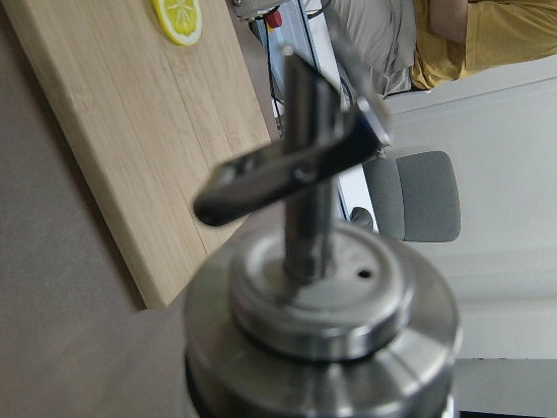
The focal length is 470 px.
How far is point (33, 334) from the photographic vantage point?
243 mm

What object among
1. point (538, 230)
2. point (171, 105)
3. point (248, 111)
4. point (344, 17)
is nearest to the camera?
point (171, 105)

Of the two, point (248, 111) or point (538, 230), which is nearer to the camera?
point (248, 111)

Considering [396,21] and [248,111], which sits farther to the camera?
[396,21]

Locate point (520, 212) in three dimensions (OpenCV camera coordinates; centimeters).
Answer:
(119.5, 1.8, 235.5)

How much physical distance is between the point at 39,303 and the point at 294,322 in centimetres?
17.1

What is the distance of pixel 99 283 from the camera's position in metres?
0.29

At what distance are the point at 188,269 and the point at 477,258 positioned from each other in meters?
2.45

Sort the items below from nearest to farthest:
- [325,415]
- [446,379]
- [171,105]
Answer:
[325,415] < [446,379] < [171,105]

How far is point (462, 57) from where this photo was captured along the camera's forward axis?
1327 mm

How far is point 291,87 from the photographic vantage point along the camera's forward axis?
0.13 metres

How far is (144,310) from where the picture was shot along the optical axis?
0.32 m

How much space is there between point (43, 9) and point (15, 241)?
5.12 inches

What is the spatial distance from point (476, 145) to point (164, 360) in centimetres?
227.4

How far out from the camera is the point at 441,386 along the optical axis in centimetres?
14.8

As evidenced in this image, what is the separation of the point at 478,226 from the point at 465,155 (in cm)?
38.8

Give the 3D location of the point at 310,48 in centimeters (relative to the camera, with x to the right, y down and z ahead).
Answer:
(6.3, -31.5, 92.4)

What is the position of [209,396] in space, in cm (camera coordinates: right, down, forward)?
(-2.2, 6.0, 14.9)

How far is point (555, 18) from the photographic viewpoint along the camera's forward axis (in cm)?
121.8

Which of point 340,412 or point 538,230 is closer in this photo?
point 340,412

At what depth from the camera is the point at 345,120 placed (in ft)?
0.42

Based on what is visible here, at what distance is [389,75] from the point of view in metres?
1.37

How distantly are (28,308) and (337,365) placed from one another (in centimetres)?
18.0
